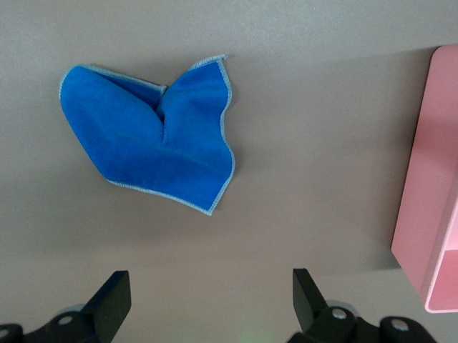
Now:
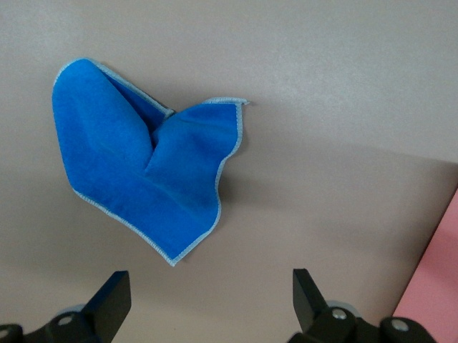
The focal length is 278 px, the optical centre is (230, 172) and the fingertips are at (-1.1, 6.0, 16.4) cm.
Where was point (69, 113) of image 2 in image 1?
[81, 118]
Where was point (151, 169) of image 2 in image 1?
[168, 138]
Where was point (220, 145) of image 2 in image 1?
[216, 101]
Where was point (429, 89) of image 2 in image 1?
out of view
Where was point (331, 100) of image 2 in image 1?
[298, 29]
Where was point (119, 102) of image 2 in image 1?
[120, 93]
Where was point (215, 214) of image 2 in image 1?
[231, 161]
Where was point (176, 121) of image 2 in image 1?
[172, 93]
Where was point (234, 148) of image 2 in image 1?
[228, 100]
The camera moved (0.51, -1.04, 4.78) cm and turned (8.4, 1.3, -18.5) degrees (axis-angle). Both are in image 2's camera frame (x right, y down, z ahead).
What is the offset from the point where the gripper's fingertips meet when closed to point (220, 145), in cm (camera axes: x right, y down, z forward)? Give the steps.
In image 1: (216, 101)
Lens distortion: small
With the camera's turn undone = (216, 101) rotated by (-8.4, -1.3, 18.5) degrees = (226, 141)
Parallax in x = 226 - 220 = 6 px, too small to triangulate
Estimated depth ≈ 28.2 cm
Right of the camera = (x - centre x) · depth / focal length = (220 - 230) · 28.2 / 278 = -1.0 cm
Down from the camera = (y - centre y) · depth / focal length = (145 - 172) · 28.2 / 278 = -2.7 cm
From the fingertips = (right, down, depth) - fingertips = (-1.0, -2.7, 28.2) - (-1.1, 6.0, 16.4) = (0.1, -8.7, 11.8) cm
Would the fingertips close on that exact spot? no
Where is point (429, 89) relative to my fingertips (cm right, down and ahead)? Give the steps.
In image 1: out of view, so can't triangulate
Estimated depth ≈ 26.6 cm
Right of the camera ≈ 19.3 cm
Down from the camera ≈ -8.1 cm
From the fingertips = (right, down, depth) - fingertips = (19.3, -8.1, 26.6) - (-1.1, 6.0, 16.4) = (20.4, -14.1, 10.2) cm
Would the fingertips close on that exact spot? no
